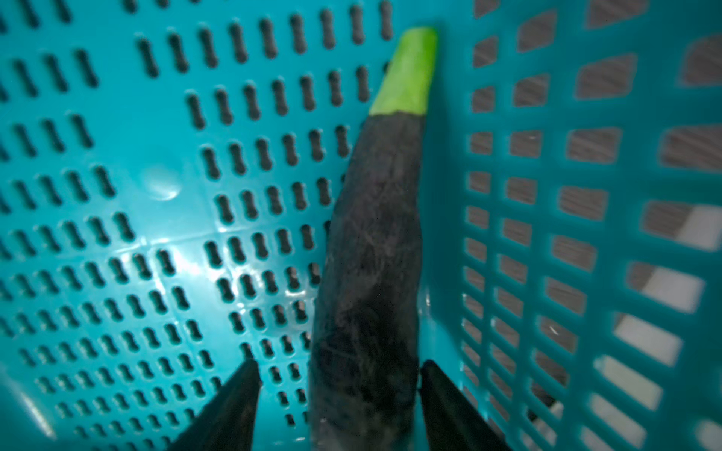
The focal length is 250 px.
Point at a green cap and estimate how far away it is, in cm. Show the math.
Pixel: (407, 82)
Opposite edges: (387, 69), (432, 76)
Size in the image = √((432 − 387)² + (76 − 69)²) = 46 px
Physical size ≈ 1.4 cm
Depth = focal length × physical size / size in the image = 250 × 1.4 / 46 = 7.6 cm
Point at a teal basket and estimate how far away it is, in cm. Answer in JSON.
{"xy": [184, 113], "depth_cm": 8.3}
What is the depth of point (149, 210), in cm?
9.2
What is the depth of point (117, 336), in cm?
10.6
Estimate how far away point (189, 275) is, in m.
0.101
